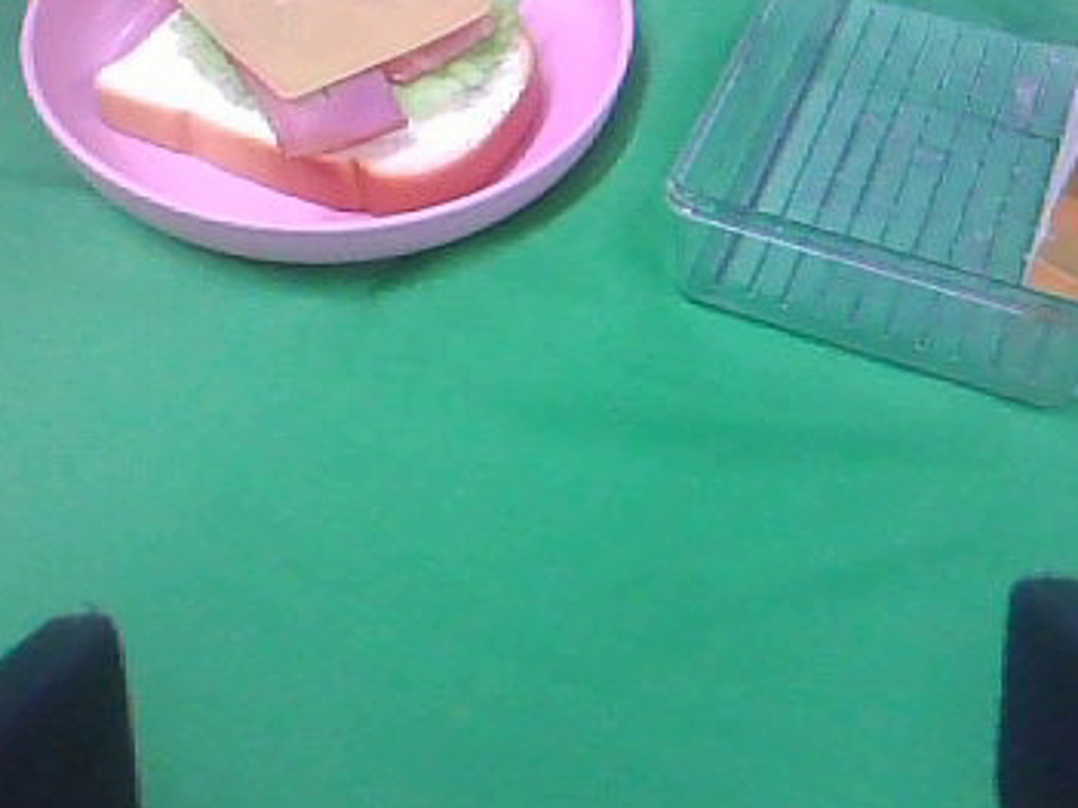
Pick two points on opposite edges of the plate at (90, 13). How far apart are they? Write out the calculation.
Real size ≈ 20.1 cm
Edge pixels: (23, 52), (628, 52)
Size in pixels = 628 - 23 = 605 px
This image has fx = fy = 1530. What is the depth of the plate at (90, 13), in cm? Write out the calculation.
Depth = focal length * real size / size in pixels = 1530 * 20.1 / 605 = 50.8 cm
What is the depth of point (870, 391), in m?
0.452
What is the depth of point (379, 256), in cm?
47.6
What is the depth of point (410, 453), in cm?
43.7
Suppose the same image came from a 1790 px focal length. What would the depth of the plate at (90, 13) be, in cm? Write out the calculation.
Depth = focal length * real size / size in pixels = 1790 * 20.1 / 605 = 59.5 cm
